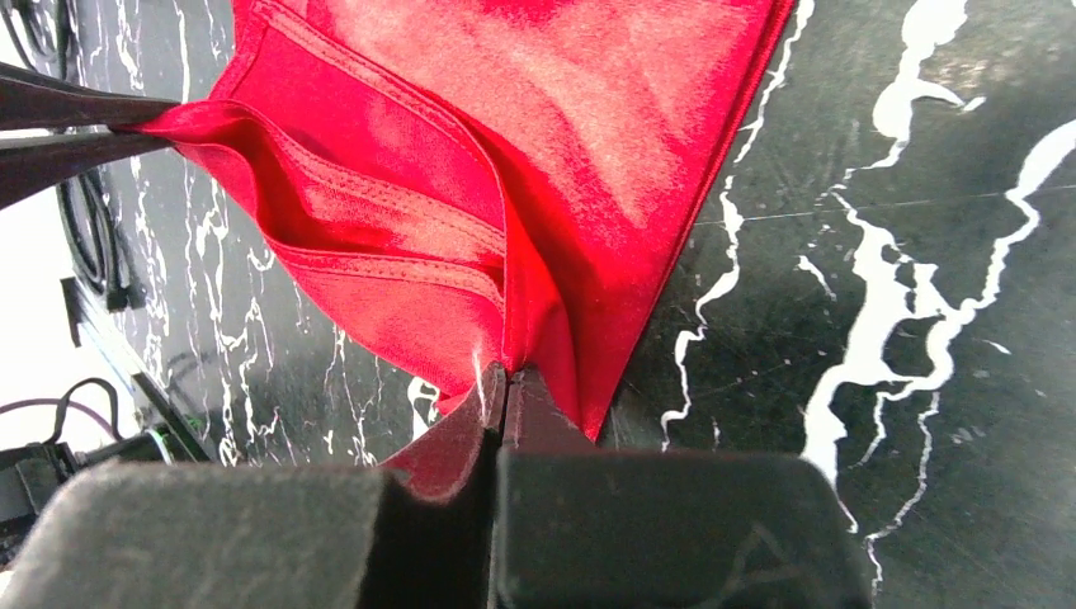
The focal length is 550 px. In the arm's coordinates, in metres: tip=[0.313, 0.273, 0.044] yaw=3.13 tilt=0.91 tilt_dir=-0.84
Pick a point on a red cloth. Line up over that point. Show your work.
Red cloth: pixel (465, 149)
Going straight down, the gripper lands at: (565, 352)
Gap right in the image ≈ -0.041 m
Gap up in the image ≈ 0.061 m
Image right, in the arm's axes = (cos(yaw), sin(yaw)) = (cos(3.13), sin(3.13)) = (-1.000, 0.012)
Image up, in the arm's axes = (-sin(yaw), cos(yaw)) = (-0.012, -1.000)
Move = gap right × image right + gap up × image up = -0.041 × (-1.000, 0.012) + 0.061 × (-0.012, -1.000) = (0.040, -0.061) m
New position = tip + move = (0.313, 0.273) + (0.040, -0.061) = (0.353, 0.212) m
Length of the move = √(0.040² + (-0.061)²) = 0.073 m
Lined up already (within 0.02 m)? 0.073 ≥ 0.02, so no
